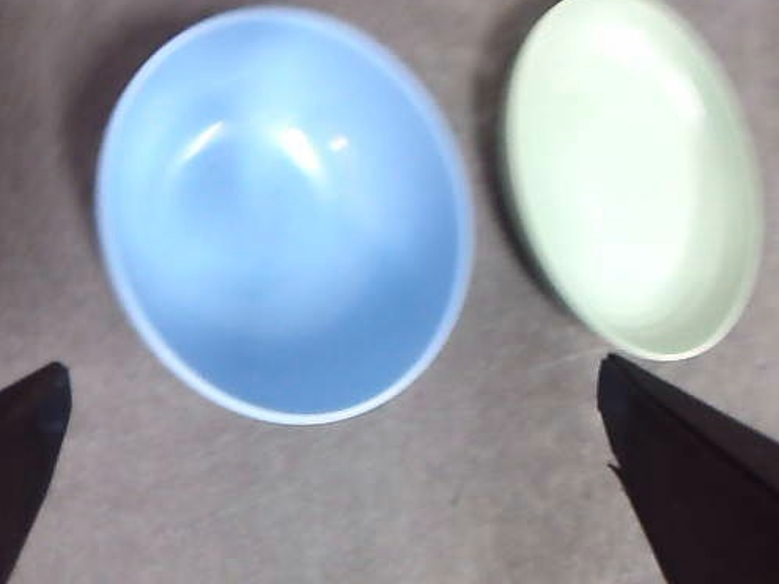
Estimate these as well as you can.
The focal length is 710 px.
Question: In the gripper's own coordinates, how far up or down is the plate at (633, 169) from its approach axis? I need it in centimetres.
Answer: 5.1 cm down.

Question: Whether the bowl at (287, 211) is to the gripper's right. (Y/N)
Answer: N.

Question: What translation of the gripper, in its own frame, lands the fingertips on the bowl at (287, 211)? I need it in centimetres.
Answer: 2.1 cm left, then 3.1 cm down, then 16.2 cm forward.

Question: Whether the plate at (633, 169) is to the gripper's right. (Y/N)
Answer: Y.

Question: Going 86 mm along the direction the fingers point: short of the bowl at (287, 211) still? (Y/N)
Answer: Y.

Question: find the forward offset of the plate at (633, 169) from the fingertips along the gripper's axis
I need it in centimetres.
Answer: About 28.4 cm.

